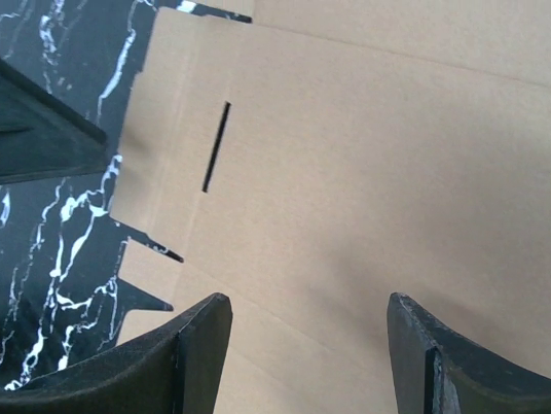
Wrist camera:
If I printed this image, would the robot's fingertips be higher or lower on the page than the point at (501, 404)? higher
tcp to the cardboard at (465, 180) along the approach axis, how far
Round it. 2 inches
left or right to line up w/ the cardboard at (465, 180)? right
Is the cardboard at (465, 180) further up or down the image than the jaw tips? up
